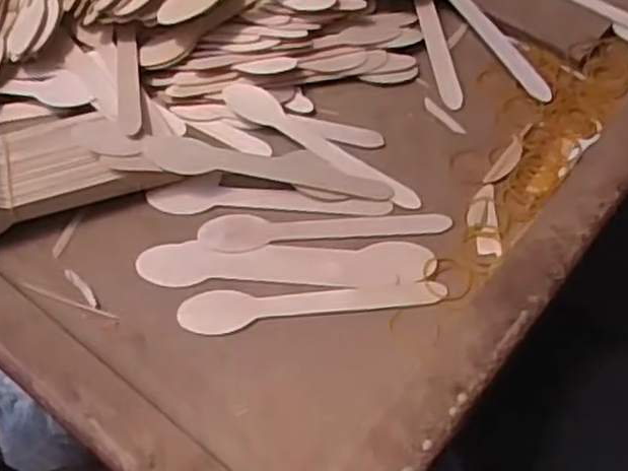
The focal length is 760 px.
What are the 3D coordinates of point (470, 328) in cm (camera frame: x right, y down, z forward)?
(8.7, 5.2, 42.4)

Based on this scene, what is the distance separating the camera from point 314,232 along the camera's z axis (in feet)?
1.569

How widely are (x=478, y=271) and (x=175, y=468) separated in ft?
0.680

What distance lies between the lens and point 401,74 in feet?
1.801

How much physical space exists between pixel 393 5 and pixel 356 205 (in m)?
0.182

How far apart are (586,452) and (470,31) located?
0.999 feet

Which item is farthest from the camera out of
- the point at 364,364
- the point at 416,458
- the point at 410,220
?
the point at 410,220

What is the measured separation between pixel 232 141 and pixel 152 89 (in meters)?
0.070

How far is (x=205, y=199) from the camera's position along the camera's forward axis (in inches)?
19.41

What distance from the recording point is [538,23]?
1.842 ft

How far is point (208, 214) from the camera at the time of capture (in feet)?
1.608

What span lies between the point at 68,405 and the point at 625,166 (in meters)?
0.366

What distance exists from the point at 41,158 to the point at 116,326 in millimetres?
122

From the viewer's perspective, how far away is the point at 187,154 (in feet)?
1.599

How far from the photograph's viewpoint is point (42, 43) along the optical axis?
1.777 ft

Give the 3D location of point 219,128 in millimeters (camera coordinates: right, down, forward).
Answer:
(-65, -74, 527)

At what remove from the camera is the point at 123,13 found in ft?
1.727

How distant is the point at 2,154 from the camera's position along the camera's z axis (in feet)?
1.611

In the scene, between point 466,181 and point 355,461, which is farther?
point 466,181

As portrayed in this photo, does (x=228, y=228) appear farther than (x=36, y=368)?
Yes

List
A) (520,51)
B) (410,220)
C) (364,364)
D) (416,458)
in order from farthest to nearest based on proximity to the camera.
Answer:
(520,51) → (410,220) → (364,364) → (416,458)

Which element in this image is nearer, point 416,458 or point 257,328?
point 416,458

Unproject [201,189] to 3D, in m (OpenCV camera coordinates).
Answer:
(-0.073, -0.030, 0.496)
